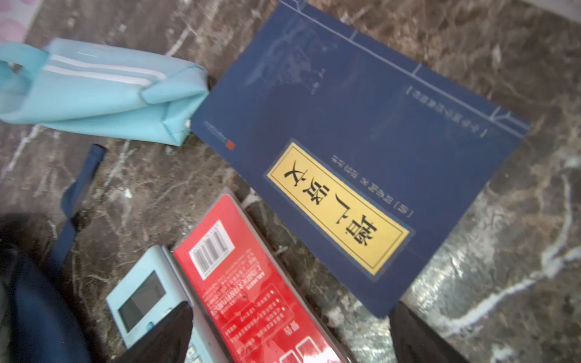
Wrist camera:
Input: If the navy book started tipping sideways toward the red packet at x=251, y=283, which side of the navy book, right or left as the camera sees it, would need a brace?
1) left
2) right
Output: 1
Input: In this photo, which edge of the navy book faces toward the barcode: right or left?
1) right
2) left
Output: 2
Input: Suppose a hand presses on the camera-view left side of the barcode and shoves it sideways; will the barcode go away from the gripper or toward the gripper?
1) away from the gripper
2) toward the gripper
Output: 2
